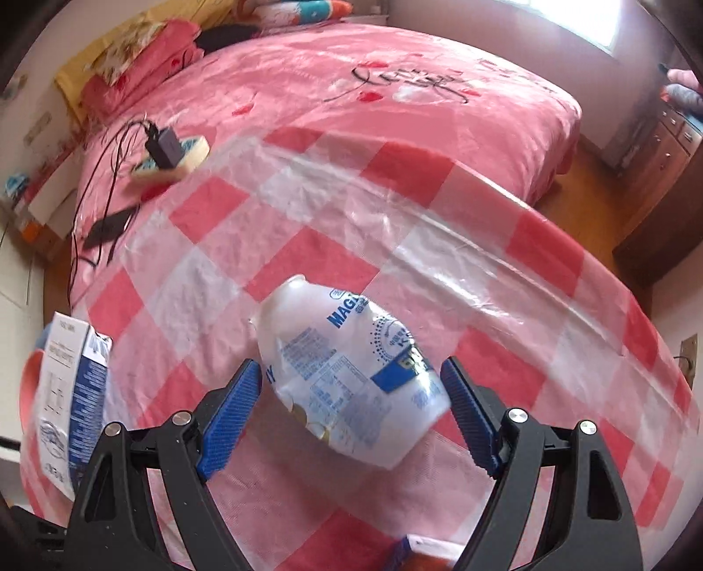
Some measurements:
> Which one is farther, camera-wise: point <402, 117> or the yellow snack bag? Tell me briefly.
This image doesn't seem to have a yellow snack bag in it.
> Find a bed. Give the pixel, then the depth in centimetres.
<395, 88>, 44.1 cm
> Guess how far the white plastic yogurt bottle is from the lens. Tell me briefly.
Around 10.2 cm.
